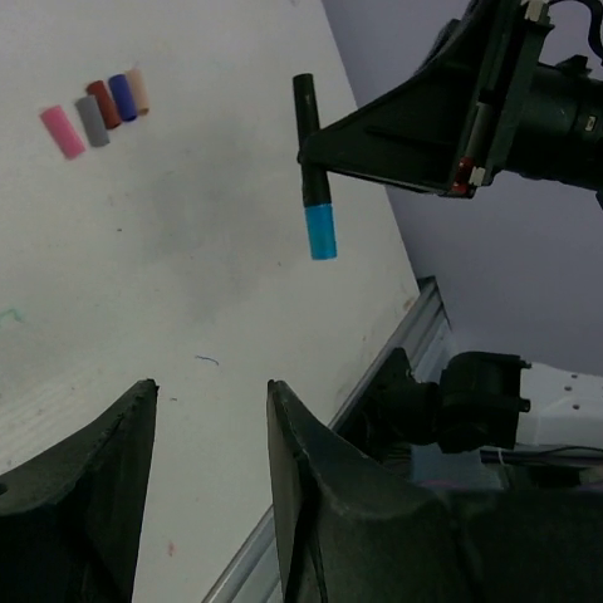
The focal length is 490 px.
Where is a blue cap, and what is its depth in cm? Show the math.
Location: (317, 214)
Opposite edges: (317, 205), (324, 259)
Apparent size = sqrt((324 - 317)^2 + (259 - 205)^2) = 54 px
Actual size ≈ 3.2 cm
Distance = focal length * actual size / apparent size = 490 * 3.2 / 54 = 29.0 cm
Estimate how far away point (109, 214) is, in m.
0.325
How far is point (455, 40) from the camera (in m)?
0.243
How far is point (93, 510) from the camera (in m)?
0.071
